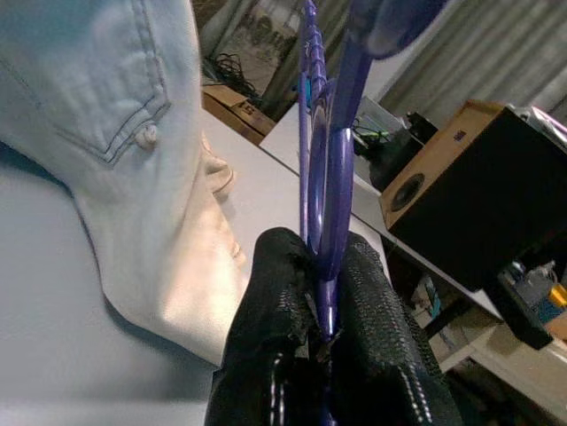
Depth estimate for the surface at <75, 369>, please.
20.7 centimeters.
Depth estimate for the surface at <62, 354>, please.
21.0 centimeters.
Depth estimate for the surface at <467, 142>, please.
74.0 centimeters.
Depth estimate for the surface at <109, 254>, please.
25.0 centimeters.
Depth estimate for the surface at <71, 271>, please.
24.6 centimeters.
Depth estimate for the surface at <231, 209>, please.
47.0 centimeters.
